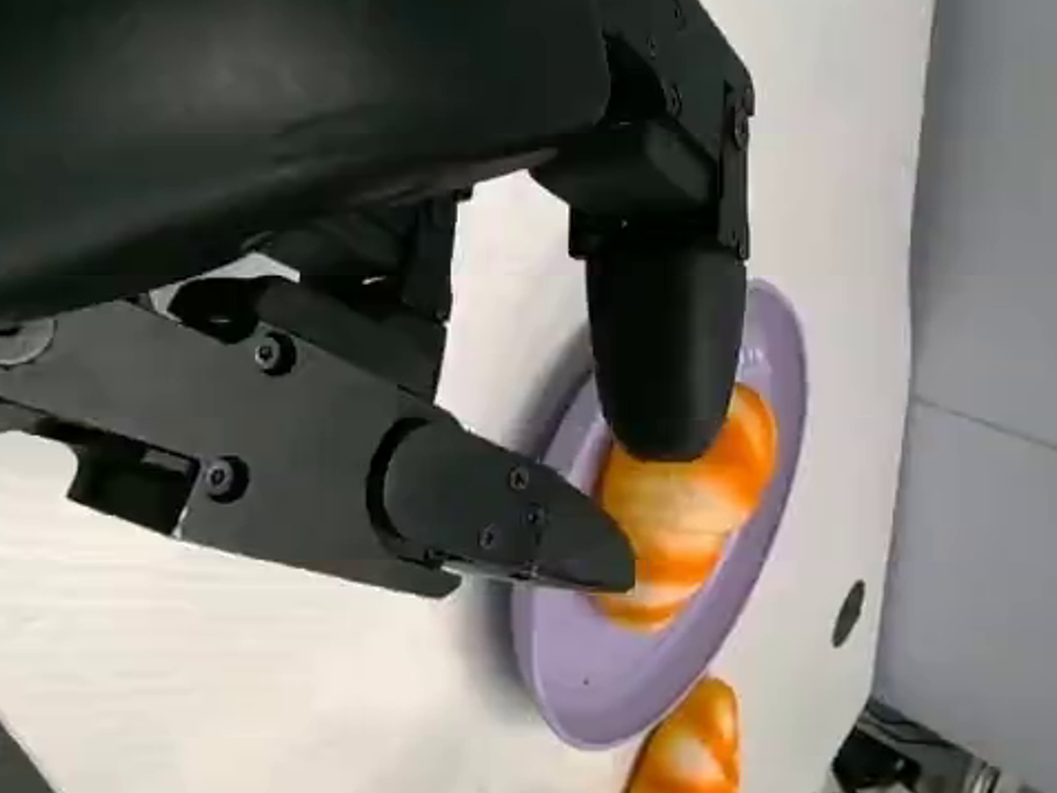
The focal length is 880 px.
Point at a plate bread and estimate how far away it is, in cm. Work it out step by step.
Pixel: (736, 458)
Opposite edges: (607, 452), (729, 537)
Span in pixels = √((729 - 607)² + (537 - 452)²) = 149 px
True span ≈ 6.0 cm
Depth = focal length × true span / span in pixels = 880 × 6.0 / 149 = 35.4 cm
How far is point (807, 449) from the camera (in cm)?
52.3
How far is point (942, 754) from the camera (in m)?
1.223
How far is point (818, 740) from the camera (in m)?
0.715
